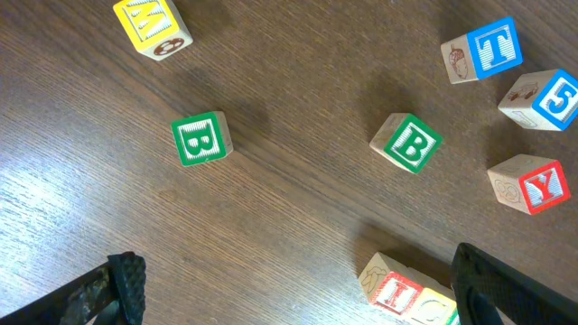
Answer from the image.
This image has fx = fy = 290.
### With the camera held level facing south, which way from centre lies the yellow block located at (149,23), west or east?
east

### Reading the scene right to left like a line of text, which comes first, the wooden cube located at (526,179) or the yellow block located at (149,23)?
the wooden cube

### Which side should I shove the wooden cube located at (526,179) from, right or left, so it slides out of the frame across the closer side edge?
left

